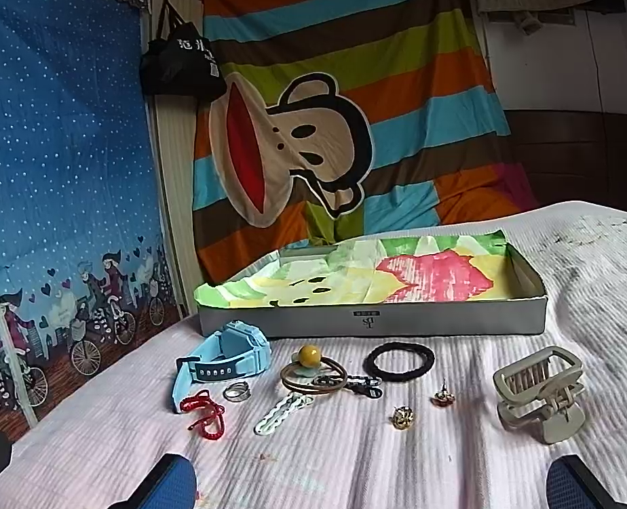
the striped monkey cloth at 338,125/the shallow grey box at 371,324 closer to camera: shallow grey box
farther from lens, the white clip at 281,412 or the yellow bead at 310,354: yellow bead
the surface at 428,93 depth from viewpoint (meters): 1.60
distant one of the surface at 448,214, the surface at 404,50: surface at 404,50
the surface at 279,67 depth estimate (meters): 1.75
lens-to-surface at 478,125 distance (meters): 1.56
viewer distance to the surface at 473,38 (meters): 1.61
